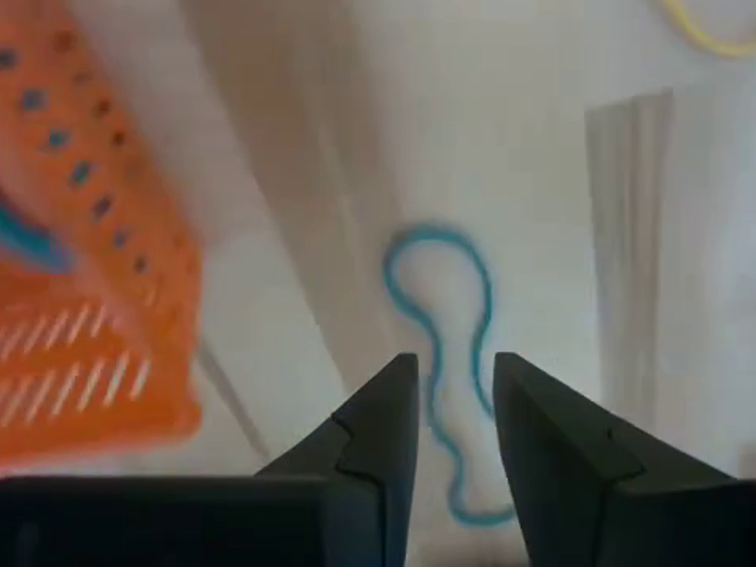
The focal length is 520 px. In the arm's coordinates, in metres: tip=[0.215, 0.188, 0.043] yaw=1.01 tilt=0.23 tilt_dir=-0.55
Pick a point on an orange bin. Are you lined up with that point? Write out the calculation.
Orange bin: pixel (34, 266)
Spot straight below the gripper: (443, 247)
Error right in the image ≈ -0.120 m
Error up in the image ≈ -0.005 m
Image right, in the arm's axes = (cos(yaw), sin(yaw)) = (cos(1.01), sin(1.01)) = (0.532, 0.847)
Image up, in the arm's axes = (-sin(yaw), cos(yaw)) = (-0.847, 0.532)
Move = error right × image right + error up × image up = -0.120 × (0.532, 0.847) + (-0.005) × (-0.847, 0.532) = (-0.060, -0.104) m
Goal = tip + move = (0.215, 0.188) + (-0.060, -0.104) = (0.155, 0.084) m
Length of the move = √((-0.060)² + (-0.104)²) = 0.120 m
Lined up (within 0.02 m)? 0.120 ≥ 0.02, so no
